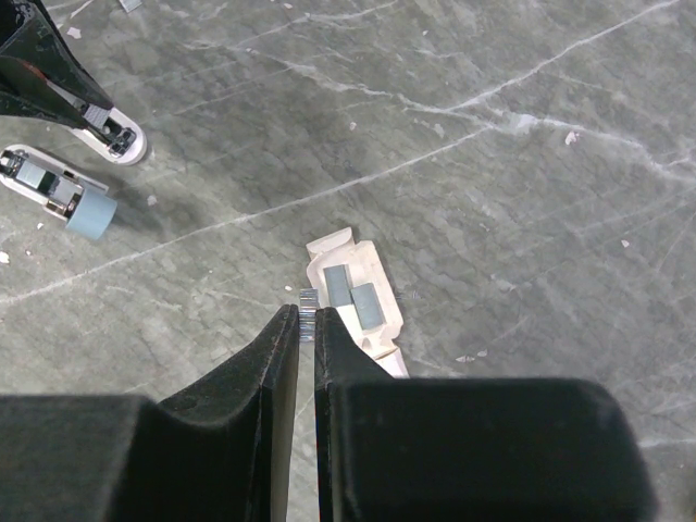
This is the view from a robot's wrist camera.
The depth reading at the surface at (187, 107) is 28.3 centimetres.
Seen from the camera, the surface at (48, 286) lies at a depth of 27.5 centimetres.
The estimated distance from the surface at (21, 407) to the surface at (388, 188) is 27.4 centimetres.
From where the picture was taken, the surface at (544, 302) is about 30.6 centimetres away.
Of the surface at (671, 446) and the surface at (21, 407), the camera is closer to the surface at (21, 407).
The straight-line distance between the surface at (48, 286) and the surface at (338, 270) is 17.6 centimetres.
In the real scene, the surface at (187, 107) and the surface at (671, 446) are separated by 37.8 centimetres, point to point.
